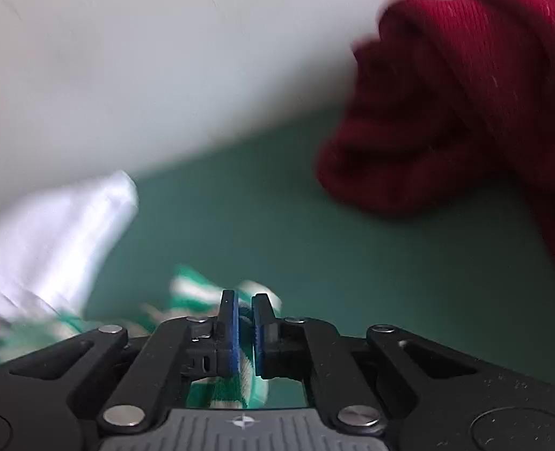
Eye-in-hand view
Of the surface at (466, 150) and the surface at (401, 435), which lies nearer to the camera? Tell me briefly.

That would be the surface at (401, 435).

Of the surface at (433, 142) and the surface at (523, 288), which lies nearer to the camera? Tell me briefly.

That would be the surface at (523, 288).

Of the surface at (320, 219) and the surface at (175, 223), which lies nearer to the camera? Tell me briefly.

That would be the surface at (320, 219).

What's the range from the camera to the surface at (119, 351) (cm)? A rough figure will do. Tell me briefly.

About 8 cm from the camera.

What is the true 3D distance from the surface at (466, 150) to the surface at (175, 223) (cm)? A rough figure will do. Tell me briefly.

They're about 22 cm apart.

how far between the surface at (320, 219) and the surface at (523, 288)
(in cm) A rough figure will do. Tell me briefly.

Best guess: 13 cm.

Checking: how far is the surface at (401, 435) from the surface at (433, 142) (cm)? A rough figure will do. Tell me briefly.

Just about 20 cm.

